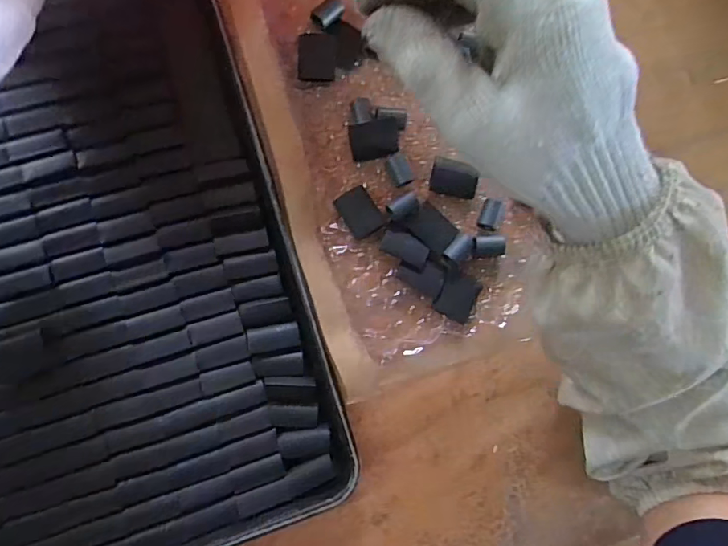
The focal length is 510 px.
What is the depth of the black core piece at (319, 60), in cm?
34.4
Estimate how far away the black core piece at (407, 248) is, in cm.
34.0
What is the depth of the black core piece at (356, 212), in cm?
34.0
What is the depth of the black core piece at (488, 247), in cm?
34.6
